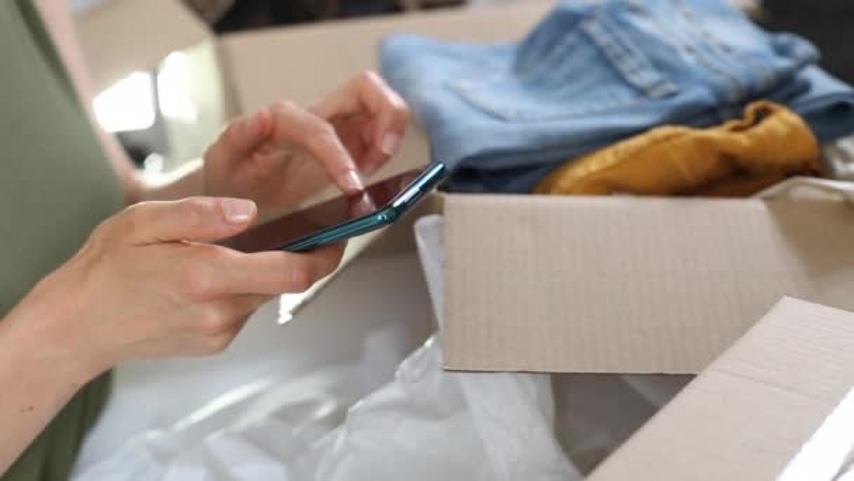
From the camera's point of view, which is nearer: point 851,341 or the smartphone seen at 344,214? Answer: Point 851,341.
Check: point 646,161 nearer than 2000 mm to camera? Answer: Yes.
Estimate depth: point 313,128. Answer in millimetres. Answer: 826 mm.
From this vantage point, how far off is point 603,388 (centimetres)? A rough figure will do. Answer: 82 cm.
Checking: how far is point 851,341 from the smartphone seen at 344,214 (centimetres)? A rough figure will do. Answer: 31 cm.
